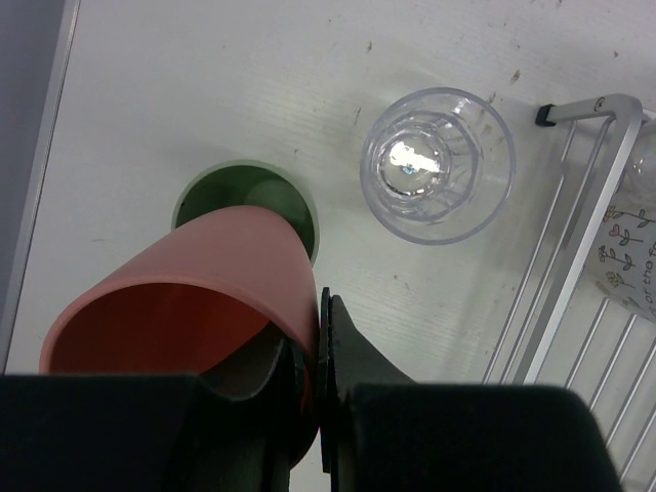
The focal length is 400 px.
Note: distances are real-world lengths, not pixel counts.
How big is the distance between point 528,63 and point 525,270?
0.500ft

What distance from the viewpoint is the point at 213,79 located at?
0.285 m

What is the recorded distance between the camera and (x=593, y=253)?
0.816ft

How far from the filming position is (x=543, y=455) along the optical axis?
1.35 inches

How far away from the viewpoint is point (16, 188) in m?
0.316

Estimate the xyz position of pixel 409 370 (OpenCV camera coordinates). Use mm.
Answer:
(63, 102, 336)

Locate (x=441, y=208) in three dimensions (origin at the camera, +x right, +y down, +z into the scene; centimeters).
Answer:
(7.4, -2.8, 27.7)

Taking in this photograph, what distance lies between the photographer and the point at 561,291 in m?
0.216

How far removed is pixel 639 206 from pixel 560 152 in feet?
0.274

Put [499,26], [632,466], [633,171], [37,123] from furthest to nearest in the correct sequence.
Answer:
[632,466], [37,123], [499,26], [633,171]

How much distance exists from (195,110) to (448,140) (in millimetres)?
184

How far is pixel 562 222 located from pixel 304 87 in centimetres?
21.9

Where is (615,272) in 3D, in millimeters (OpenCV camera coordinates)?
(164, 13, 231)

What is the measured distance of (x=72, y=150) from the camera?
0.979 ft

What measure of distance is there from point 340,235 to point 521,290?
151 millimetres

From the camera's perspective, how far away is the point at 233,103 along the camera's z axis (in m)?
0.288

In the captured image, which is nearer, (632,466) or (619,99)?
(619,99)

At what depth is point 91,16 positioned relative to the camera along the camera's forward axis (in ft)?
0.907

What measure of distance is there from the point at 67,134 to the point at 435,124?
0.886ft

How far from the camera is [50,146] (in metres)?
0.299

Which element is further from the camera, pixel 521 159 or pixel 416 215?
pixel 521 159

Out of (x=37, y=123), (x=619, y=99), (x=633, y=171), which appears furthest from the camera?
(x=37, y=123)

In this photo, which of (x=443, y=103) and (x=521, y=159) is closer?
(x=443, y=103)
